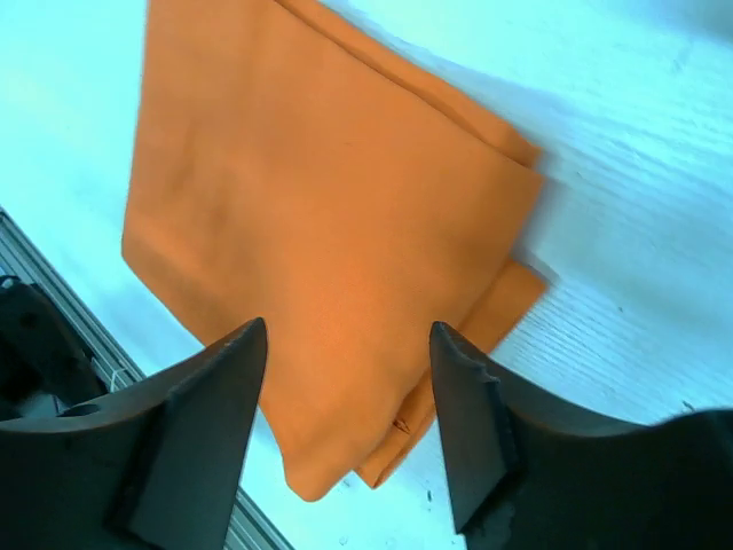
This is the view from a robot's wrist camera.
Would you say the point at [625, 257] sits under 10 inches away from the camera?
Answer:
Yes.
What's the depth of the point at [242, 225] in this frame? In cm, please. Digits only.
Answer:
33.3
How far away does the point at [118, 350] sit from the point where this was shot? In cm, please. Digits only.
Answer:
55.0
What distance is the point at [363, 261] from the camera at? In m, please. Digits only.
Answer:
0.270
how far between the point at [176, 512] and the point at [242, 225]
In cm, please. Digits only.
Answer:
27.5
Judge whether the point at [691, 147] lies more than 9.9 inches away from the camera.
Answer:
No.
